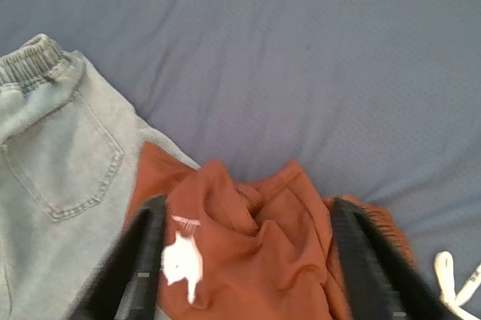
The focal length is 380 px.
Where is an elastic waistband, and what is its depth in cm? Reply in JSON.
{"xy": [34, 64], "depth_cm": 48.6}
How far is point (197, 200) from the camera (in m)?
0.393
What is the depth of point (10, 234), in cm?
46.0
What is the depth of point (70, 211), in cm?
46.8
